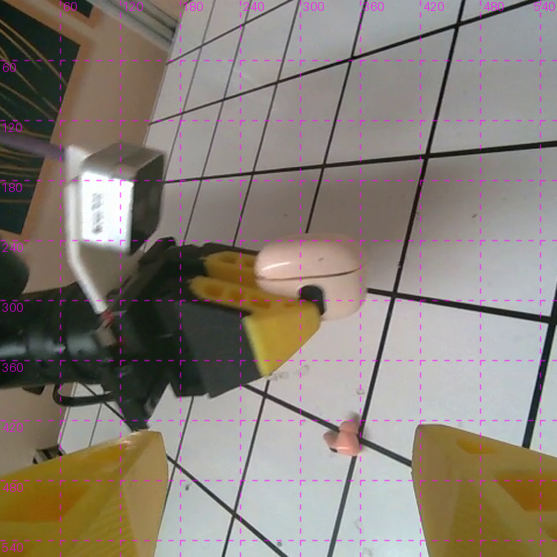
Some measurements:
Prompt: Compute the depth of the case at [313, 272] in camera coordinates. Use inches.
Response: 8.4 in.

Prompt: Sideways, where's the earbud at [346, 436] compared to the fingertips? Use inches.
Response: Right 1.7 in.

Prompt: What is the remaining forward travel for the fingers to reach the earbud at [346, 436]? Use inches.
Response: 6.2 in.

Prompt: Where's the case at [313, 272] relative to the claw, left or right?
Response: Right.

